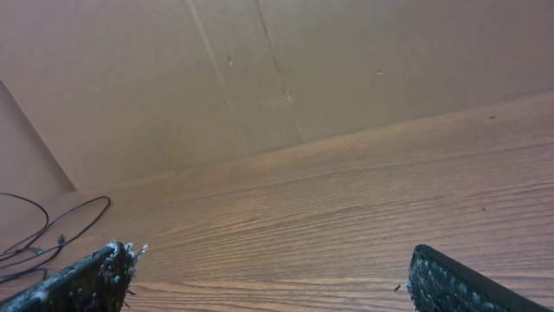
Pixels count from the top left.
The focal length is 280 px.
Tell me how far into the scene the brown cardboard wall at (259, 78) sits, measured from the camera.
Answer: 61.6 centimeters.
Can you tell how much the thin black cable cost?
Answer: No, I can't tell its price from a photo.
Going by depth from the camera, is the surface at (288, 128) the nearer one relative to the surface at (533, 236)? (yes/no)
Answer: No.
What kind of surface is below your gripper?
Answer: It is a brown surface with a wood-grain look.
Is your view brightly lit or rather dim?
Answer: Rather dim, with soft lighting.
